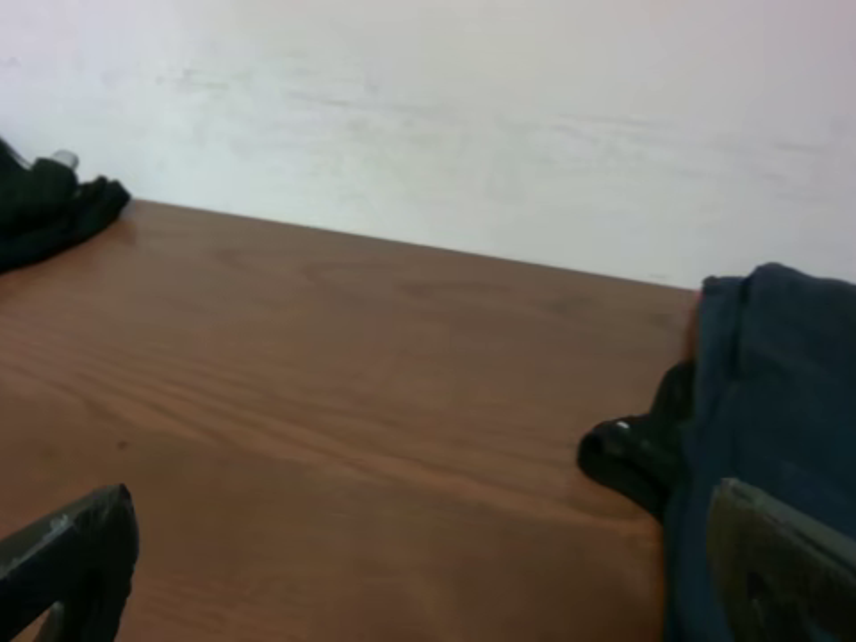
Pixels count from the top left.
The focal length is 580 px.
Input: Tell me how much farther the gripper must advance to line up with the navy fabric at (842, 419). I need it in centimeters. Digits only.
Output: 22.1
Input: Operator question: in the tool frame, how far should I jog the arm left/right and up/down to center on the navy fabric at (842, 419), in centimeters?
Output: right: 25.8, down: 12.9
